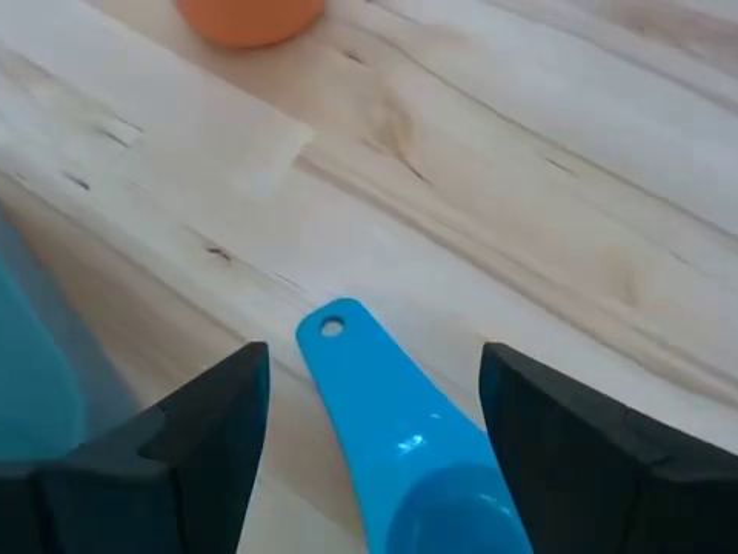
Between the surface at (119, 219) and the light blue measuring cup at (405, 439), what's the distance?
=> 6.0 inches
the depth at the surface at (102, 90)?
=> 9.3 inches
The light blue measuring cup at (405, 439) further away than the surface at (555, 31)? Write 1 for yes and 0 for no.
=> 0
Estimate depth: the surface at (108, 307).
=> 7.8 inches
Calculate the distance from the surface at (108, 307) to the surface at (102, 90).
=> 4.5 inches
